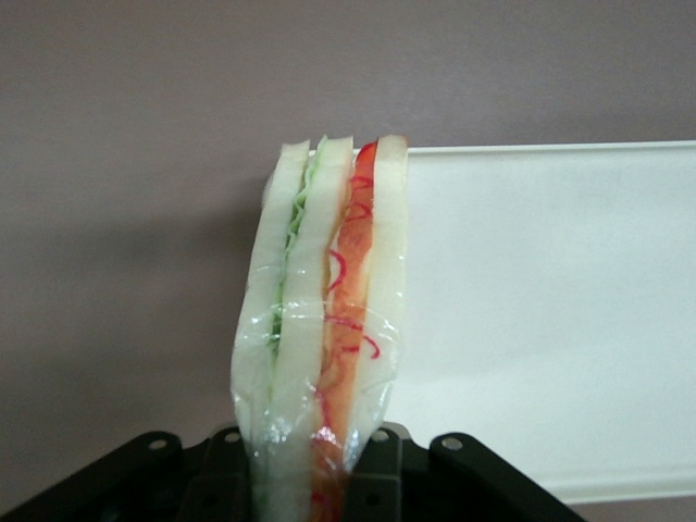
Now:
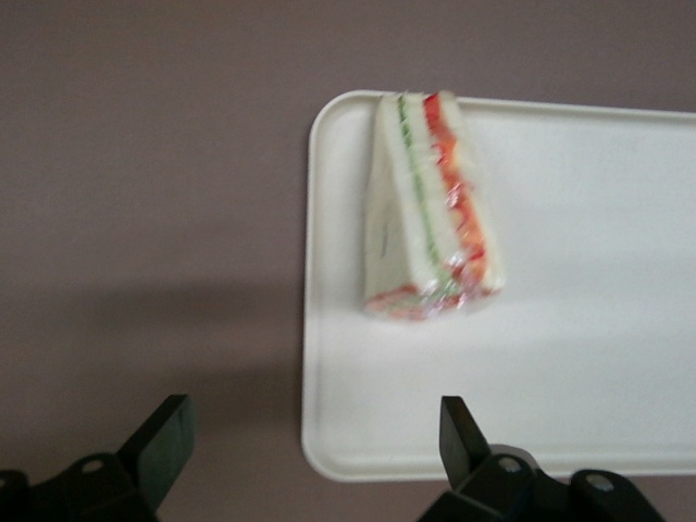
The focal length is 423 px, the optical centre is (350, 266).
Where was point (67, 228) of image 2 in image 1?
[45, 305]
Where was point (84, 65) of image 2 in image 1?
[33, 142]
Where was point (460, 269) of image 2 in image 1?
moved
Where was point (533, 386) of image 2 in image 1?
[515, 419]
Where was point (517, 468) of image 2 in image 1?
on the gripper
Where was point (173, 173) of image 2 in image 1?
[139, 243]
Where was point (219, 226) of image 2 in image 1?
[191, 291]
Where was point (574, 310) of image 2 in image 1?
[557, 345]
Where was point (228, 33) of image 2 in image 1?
[177, 93]
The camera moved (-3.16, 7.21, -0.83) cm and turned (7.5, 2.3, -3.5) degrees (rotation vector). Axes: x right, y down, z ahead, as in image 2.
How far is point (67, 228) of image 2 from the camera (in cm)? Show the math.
Same point in image 1: (45, 305)
Lens distortion: small
With the camera's turn undone = (45, 305) rotated by (-7.5, -2.3, 3.5) degrees = (9, 344)
Shift in y = 344 - 228 = 116 px
Pixels from centre = 344 - 266 = 78 px
Depth = (focal length × move down - pixels from centre × move ahead) / shift = (423 × 7.21 - 78 × (-0.83)) / 116 = (3049.83 - (-64.74)) / 116 = 3114.57 / 116 = 26.8 cm
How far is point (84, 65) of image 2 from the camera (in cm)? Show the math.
Same point in image 1: (33, 142)
Lens distortion: small
With the camera's turn undone = (33, 142) rotated by (-7.5, -2.3, 3.5) degrees = (23, 178)
Shift in y = 178 - 65 = 113 px
Pixels from centre = 178 - 266 = -88 px
Depth = (focal length × move down - pixels from centre × move ahead) / shift = (423 × 7.21 - (-88) × (-0.83)) / 113 = (3049.83 - 73.04) / 113 = 2976.79 / 113 = 26.3 cm
